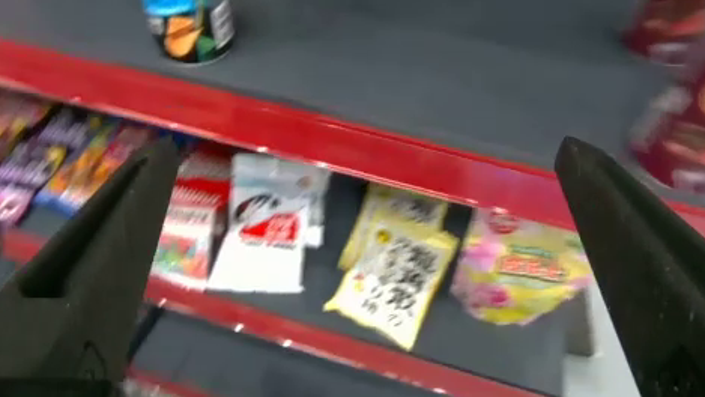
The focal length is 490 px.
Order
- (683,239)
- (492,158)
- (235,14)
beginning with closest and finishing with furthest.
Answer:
(683,239) < (492,158) < (235,14)

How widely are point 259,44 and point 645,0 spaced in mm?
317

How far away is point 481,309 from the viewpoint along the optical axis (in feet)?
2.389

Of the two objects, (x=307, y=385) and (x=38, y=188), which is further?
(x=307, y=385)

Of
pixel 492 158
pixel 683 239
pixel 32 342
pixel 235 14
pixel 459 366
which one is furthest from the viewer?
pixel 459 366

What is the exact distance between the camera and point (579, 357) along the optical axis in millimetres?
1219

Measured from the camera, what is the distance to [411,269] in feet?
2.461

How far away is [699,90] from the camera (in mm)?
297

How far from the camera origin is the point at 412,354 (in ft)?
2.306

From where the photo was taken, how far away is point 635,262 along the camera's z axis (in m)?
0.098

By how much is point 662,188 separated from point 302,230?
50.6 centimetres

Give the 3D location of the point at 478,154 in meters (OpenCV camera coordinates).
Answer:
(0.088, -0.031, 0.351)

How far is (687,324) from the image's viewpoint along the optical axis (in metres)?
0.083

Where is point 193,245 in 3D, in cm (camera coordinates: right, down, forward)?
(-24.1, 7.3, 75.1)

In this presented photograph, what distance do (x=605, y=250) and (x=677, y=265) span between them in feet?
0.069

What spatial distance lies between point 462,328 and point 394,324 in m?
0.101

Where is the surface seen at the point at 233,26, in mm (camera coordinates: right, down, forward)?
(-105, -152, 430)

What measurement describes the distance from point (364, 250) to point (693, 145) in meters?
0.497

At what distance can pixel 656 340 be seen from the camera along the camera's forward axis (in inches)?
3.64

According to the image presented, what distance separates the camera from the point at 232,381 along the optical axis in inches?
41.89

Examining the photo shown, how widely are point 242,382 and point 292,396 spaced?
10.9 centimetres

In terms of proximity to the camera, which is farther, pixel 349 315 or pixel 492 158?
pixel 349 315

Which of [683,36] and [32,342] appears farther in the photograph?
[683,36]
